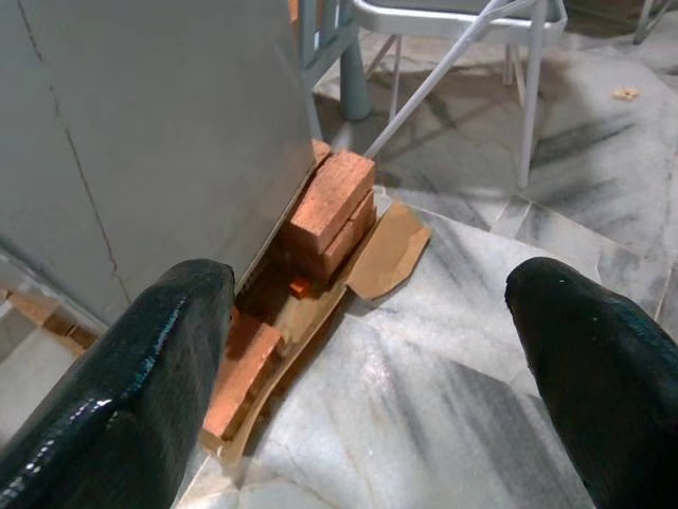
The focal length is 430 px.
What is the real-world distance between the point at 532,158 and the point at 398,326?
574 millimetres

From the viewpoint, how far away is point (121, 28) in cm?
34.8

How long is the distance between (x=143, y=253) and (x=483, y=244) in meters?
0.722

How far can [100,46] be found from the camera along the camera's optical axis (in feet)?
1.105

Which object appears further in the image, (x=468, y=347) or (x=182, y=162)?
(x=468, y=347)

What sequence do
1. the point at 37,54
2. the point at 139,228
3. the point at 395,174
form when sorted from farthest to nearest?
the point at 395,174, the point at 139,228, the point at 37,54

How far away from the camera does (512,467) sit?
71.6 cm

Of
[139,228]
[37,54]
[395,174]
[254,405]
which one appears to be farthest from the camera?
[395,174]

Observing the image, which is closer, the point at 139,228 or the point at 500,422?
the point at 139,228

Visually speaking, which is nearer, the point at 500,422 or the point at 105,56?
the point at 105,56

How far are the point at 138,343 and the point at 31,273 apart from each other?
0.379 m

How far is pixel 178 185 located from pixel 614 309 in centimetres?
46.2

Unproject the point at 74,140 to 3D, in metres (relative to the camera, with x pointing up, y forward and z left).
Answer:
(0.089, 0.344, 0.213)

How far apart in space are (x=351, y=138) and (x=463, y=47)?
1.423 ft

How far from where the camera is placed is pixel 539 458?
720 millimetres

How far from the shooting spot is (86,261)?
0.394 m

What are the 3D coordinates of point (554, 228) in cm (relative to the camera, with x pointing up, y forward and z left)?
(5.0, 95.9, -48.4)

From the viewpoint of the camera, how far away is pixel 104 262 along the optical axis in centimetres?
41.2

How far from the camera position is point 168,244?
1.591 feet

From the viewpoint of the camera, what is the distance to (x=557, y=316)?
3.26 inches

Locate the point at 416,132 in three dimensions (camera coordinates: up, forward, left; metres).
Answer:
(0.317, 1.147, -0.208)

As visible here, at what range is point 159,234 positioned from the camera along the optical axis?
0.466 meters

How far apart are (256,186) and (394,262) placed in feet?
1.212
